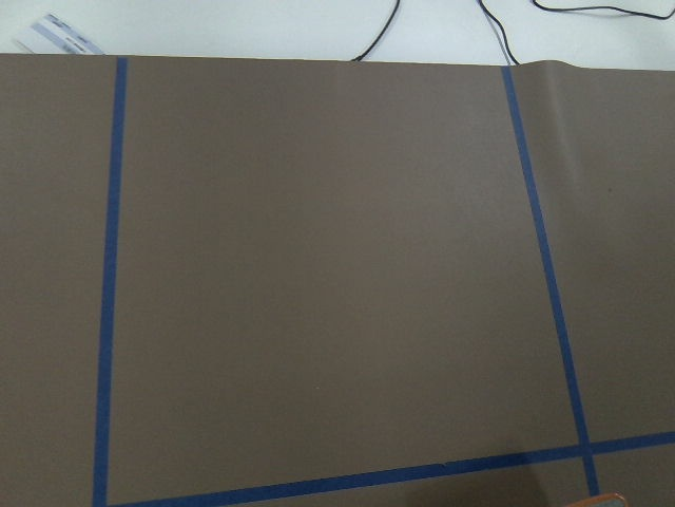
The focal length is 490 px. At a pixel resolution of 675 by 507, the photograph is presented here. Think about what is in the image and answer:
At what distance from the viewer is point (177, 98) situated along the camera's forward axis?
46.4 cm

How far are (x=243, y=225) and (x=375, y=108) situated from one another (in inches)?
7.21

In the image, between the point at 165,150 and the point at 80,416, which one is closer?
the point at 80,416

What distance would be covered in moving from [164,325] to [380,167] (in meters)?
0.246

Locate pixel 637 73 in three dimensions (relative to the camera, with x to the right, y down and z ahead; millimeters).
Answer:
(350, -212, 569)

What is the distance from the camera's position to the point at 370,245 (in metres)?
0.454

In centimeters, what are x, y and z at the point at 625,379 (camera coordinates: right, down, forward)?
(27.0, 11.6, 45.8)

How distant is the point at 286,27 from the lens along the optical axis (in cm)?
63.3

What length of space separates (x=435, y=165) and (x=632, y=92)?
268mm

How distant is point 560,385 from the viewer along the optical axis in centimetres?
44.6

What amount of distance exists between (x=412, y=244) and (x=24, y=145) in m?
0.358

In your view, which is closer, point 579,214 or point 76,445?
point 76,445

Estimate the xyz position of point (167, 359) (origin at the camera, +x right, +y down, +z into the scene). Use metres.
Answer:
(-0.138, 0.084, 0.397)

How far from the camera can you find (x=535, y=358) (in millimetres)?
449

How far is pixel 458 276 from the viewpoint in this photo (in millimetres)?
459

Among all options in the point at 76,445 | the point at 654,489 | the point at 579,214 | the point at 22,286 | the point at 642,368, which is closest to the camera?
the point at 76,445

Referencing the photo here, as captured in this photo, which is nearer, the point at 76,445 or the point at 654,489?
the point at 76,445

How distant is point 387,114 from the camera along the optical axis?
497 mm

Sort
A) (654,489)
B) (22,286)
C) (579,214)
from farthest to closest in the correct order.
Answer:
(579,214)
(654,489)
(22,286)

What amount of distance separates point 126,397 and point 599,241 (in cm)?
46.3

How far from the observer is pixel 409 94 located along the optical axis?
1.668ft

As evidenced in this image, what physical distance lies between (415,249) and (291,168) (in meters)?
0.139

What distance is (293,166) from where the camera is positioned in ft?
1.522
